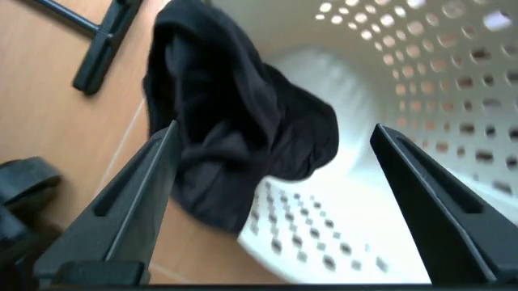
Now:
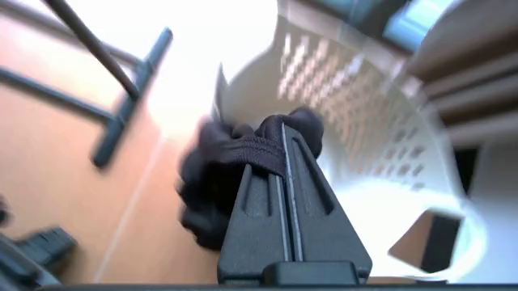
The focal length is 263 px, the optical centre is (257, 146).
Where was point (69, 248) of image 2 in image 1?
[51, 182]
